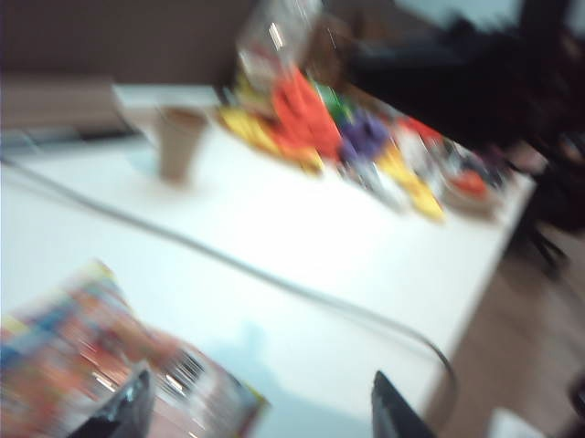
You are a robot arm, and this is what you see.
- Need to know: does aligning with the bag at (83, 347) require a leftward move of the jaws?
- Yes.
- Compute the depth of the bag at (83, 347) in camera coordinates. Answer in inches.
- Estimated at 10.0 inches.
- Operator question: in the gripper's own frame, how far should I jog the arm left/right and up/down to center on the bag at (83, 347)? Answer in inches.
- Move the gripper 4.9 inches left and 4.4 inches down.
